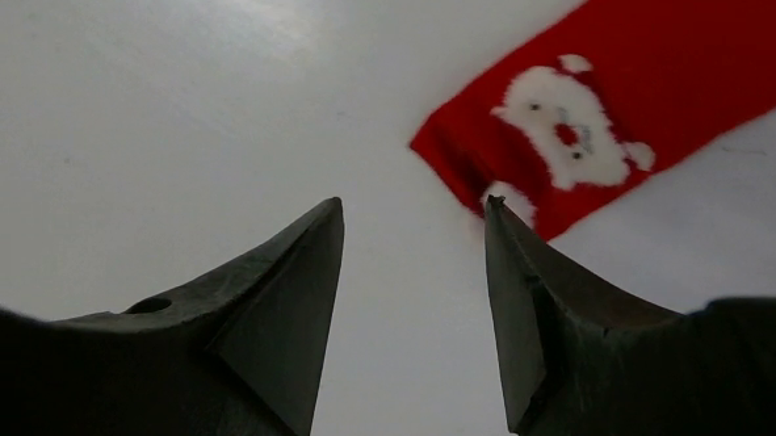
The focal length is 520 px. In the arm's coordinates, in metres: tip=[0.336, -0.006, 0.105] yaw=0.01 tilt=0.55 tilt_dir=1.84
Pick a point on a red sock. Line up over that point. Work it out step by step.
Red sock: at (707, 37)
Spot straight below the gripper: (449, 127)
Error right in the picture ≈ 0.098 m
Error up in the picture ≈ 0.041 m
Picture right, in the arm's axes = (cos(yaw), sin(yaw)) = (cos(0.01), sin(0.01)) = (1.000, 0.010)
Picture up, in the arm's axes = (-sin(yaw), cos(yaw)) = (-0.010, 1.000)
Move = error right × picture right + error up × picture up = 0.098 × (1.000, 0.010) + 0.041 × (-0.010, 1.000) = (0.098, 0.042) m
Goal = tip + move = (0.336, -0.006) + (0.098, 0.042) = (0.434, 0.036) m
Distance to move = √(0.098² + 0.042²) = 0.107 m
Lined up already (within 0.02 m)? 0.107 ≥ 0.02, so no
